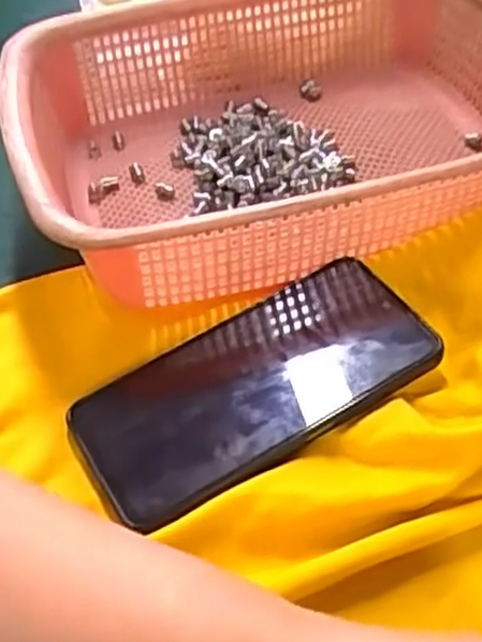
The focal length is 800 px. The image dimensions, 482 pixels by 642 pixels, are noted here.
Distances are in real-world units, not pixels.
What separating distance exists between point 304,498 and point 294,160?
0.226 metres

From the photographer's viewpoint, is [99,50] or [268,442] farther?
[99,50]

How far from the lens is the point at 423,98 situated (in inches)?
20.40

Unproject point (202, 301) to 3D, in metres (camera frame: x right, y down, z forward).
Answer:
(-0.020, -0.010, 0.404)

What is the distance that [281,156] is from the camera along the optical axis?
473mm

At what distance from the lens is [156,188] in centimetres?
46.3

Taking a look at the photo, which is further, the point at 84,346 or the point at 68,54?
the point at 68,54

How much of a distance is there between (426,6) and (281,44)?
0.094m

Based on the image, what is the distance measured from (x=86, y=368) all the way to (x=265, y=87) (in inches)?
9.75

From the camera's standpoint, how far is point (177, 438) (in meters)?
0.343

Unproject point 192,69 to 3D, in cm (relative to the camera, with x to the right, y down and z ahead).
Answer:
(-3.1, -16.3, 52.4)

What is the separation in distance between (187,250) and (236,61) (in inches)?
8.15

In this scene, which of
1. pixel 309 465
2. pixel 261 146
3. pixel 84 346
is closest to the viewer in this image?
pixel 309 465

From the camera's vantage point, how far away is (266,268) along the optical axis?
1.302 feet

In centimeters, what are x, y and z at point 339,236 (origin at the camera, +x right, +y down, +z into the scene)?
(4.8, -4.1, 39.1)

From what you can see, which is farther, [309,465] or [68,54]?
[68,54]

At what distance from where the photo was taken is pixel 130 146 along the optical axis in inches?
20.25

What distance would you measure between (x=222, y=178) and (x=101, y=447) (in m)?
0.188

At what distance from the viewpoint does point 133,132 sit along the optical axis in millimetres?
523

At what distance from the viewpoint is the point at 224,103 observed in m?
0.528

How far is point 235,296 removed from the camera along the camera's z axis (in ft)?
1.337

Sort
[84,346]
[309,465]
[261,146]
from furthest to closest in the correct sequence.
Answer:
1. [261,146]
2. [84,346]
3. [309,465]

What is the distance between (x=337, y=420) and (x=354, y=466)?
0.022 m
